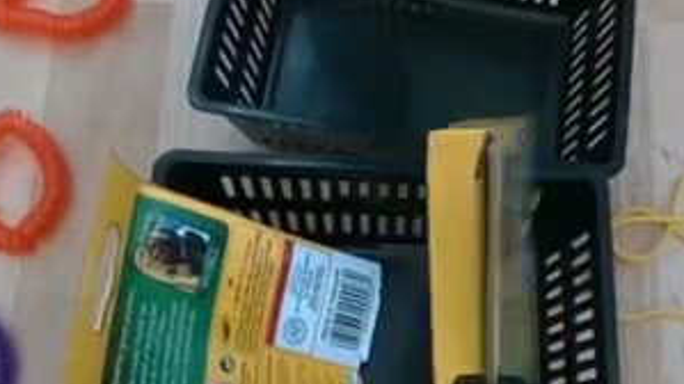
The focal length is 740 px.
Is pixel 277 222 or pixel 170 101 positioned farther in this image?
pixel 170 101

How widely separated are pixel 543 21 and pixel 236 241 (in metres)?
0.178

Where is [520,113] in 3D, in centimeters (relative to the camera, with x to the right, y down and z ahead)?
(7.9, -3.4, 32.6)

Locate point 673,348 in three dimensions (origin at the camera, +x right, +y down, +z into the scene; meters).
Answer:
(0.134, 0.063, 0.283)

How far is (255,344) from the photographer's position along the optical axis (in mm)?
243

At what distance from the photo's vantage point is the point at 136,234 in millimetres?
230

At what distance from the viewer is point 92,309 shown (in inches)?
8.48

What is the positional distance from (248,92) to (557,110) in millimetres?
130

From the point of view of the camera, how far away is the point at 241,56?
0.299 meters

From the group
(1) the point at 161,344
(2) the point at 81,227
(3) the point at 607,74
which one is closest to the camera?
(1) the point at 161,344

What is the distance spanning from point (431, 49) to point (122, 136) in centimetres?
13.6

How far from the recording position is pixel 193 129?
32.2cm

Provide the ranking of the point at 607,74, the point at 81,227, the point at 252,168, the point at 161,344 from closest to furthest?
the point at 161,344 < the point at 252,168 < the point at 607,74 < the point at 81,227

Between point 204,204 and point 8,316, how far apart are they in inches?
4.22

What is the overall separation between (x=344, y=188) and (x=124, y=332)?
8.9 cm

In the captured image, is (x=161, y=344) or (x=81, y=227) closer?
(x=161, y=344)

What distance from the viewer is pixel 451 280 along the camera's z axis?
110 mm

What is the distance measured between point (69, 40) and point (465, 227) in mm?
275

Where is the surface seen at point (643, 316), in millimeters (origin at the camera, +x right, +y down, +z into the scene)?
(123, 50, 288)

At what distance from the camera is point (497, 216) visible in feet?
0.356

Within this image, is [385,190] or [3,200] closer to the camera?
[385,190]

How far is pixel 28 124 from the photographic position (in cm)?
31.9

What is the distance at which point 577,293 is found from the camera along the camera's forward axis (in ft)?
0.830
